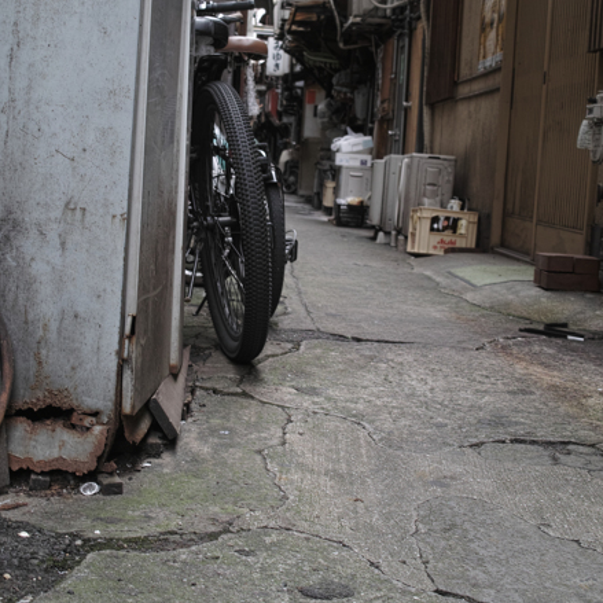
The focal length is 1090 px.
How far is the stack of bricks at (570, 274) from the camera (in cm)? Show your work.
Endpoints: (534, 270), (598, 273)
Real size ≈ 25.8 cm
Apparent size = √((598 - 534)² + (273 - 270)²) = 64 px
Depth = focal length × real size / apparent size = 1090 × 25.8 / 64 = 439.4 cm
